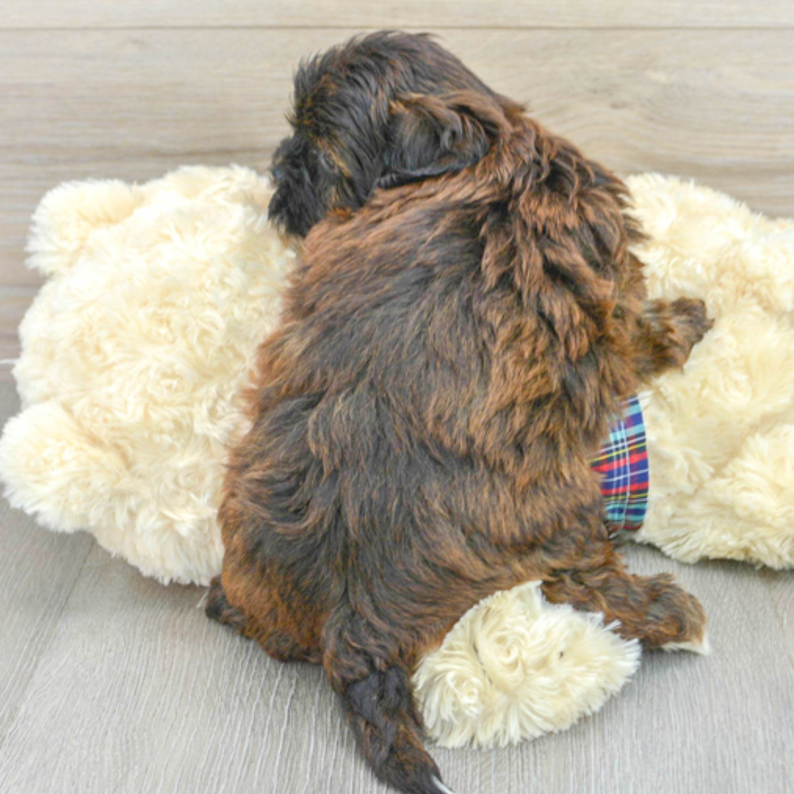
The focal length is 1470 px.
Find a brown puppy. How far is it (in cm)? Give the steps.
Position in the image: (434, 386)
Endpoints: (397, 786), (459, 66)
Size in pixels = sqrt((459 - 397)^2 + (786 - 66)^2) = 723 px
True size: about 27.3 cm
Distance from the camera = focal length * true size / size in pixels = 1470 * 27.3 / 723 = 55.5 cm
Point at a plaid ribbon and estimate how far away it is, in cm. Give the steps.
Position in the image: (625, 470)
Endpoints: (622, 531), (630, 398)
Size in pixels = sqrt((630 - 622)^2 + (531 - 398)^2) = 133 px
True size: about 5.6 cm
Distance from the camera = focal length * true size / size in pixels = 1470 * 5.6 / 133 = 61.9 cm
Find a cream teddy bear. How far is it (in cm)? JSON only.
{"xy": [711, 434], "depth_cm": 64.2}
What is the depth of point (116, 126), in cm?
73.1
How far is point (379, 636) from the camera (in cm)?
54.3
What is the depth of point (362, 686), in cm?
54.3
